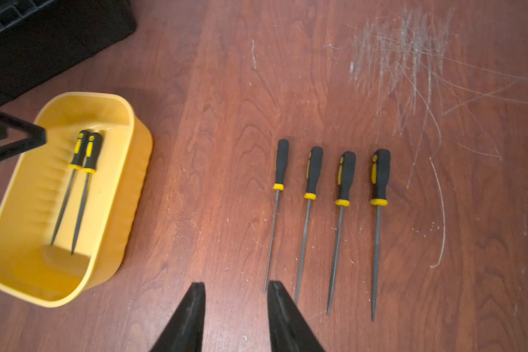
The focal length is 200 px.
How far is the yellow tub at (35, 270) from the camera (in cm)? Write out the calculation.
True span ≈ 17.4 cm
Edges: (12, 175), (132, 221)
Apparent span = √((132 − 12)² + (221 − 175)²) = 129 px
Depth = focal length × true span ÷ apparent span = 200 × 17.4 ÷ 129 = 27.0 cm
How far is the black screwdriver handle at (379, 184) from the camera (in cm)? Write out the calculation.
True span ≈ 6.1 cm
Edges: (378, 205), (382, 149)
Apparent span = √((382 − 378)² + (205 − 149)²) = 56 px
Depth = focal length × true span ÷ apparent span = 200 × 6.1 ÷ 56 = 21.8 cm
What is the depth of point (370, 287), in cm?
22.3
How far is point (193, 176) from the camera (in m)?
0.289
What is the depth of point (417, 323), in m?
0.210
